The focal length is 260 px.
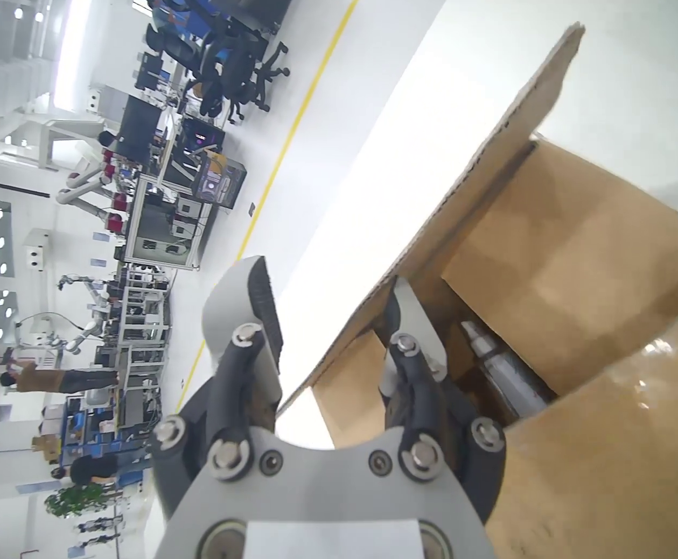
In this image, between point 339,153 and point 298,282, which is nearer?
point 298,282

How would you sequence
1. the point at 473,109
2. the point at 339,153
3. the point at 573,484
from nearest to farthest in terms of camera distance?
1. the point at 573,484
2. the point at 473,109
3. the point at 339,153

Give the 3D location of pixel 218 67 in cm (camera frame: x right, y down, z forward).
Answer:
(-129.0, -228.6, 261.5)

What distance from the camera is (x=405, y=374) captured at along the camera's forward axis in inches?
3.26

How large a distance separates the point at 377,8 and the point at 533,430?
2261mm

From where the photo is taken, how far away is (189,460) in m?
0.060

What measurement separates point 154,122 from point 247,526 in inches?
153.10

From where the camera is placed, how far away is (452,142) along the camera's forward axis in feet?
1.240

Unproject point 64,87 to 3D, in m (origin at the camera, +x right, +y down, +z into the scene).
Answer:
(-4.813, -3.392, 3.853)

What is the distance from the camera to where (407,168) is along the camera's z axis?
1.415 feet

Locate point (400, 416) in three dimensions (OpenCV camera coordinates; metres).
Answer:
(0.019, 0.041, 0.077)

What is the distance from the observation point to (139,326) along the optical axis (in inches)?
160.94

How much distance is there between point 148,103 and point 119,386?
440.0 centimetres

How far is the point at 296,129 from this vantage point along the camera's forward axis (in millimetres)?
2001

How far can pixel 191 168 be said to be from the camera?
105.40 inches

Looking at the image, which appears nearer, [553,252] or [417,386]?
[417,386]

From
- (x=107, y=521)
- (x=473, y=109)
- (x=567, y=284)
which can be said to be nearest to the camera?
(x=567, y=284)

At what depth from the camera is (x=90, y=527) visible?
3759mm

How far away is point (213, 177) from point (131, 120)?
3.945ft

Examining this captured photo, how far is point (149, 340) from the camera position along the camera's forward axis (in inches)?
172.97

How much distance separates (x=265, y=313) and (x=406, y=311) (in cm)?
5.9

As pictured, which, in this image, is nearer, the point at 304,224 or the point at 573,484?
the point at 573,484

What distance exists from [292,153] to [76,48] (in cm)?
529.2
